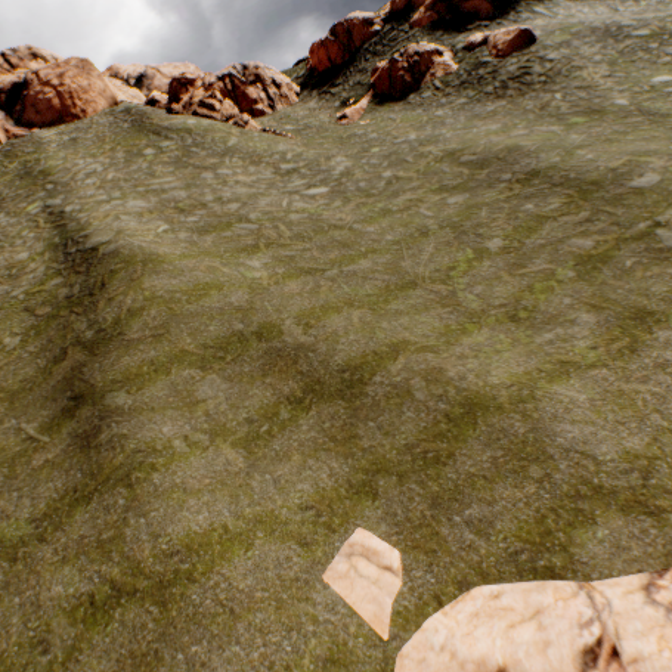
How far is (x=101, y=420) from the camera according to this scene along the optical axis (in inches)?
500

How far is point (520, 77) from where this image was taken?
34182 mm

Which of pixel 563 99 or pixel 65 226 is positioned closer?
pixel 65 226

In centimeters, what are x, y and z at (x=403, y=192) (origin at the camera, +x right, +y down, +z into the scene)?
(335, -726, 2522)

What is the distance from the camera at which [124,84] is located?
232 feet

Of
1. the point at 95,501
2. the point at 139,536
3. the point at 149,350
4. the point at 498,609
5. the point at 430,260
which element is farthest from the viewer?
the point at 430,260

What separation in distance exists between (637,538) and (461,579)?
130 inches

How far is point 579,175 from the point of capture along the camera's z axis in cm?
2168

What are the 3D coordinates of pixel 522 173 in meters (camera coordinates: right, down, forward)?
(8.56, -7.50, 23.54)

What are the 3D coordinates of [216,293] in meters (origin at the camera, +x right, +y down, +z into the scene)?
(-4.48, -1.54, 17.26)

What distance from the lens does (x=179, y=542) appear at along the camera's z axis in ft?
31.5

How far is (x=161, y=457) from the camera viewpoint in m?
11.6

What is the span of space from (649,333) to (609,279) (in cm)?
273

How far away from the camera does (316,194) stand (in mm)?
27037

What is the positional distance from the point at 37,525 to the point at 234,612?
5861 millimetres

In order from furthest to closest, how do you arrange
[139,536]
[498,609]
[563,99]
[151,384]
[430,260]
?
1. [563,99]
2. [430,260]
3. [151,384]
4. [139,536]
5. [498,609]

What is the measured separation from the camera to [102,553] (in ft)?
32.0

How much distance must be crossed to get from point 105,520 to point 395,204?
19.3m

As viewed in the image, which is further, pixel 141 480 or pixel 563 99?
pixel 563 99

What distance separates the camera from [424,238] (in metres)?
20.8

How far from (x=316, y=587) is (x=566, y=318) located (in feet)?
35.4

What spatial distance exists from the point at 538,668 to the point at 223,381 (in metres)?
10.0
